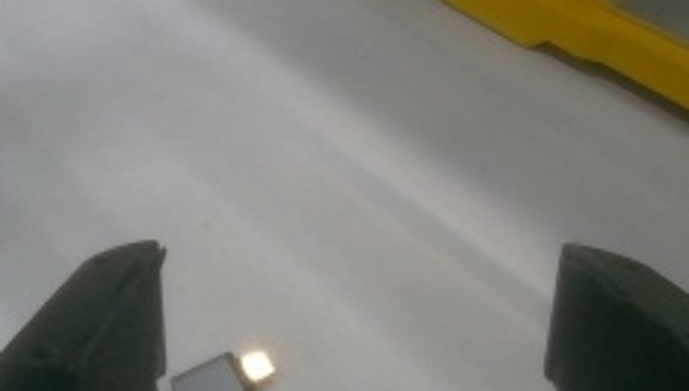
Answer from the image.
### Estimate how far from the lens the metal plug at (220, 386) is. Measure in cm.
16.6 centimeters

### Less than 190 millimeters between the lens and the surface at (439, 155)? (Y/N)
N

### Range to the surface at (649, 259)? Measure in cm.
21.1 centimeters

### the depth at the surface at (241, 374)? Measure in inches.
6.7 inches

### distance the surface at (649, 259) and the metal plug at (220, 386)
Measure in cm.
14.1 centimeters

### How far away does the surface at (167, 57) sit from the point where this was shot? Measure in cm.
26.7 centimeters

